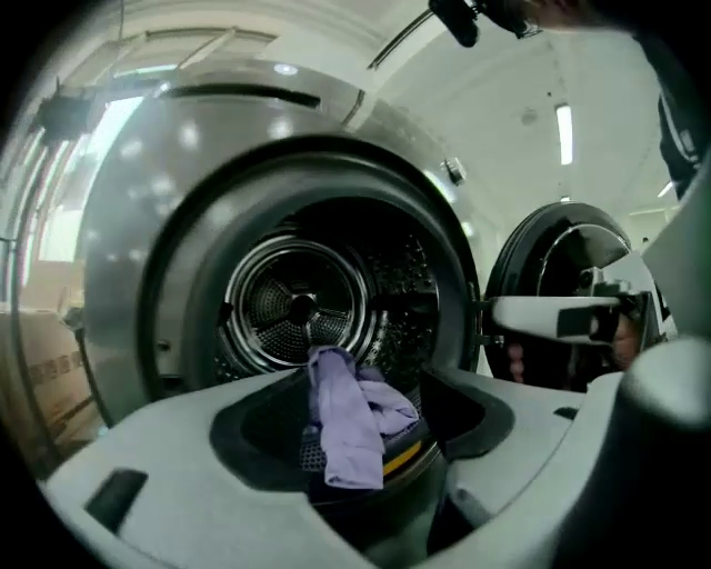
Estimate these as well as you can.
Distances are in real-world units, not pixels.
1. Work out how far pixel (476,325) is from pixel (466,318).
0.03 meters
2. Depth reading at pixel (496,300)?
0.24 meters
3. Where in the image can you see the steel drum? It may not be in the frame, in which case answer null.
(294,311)
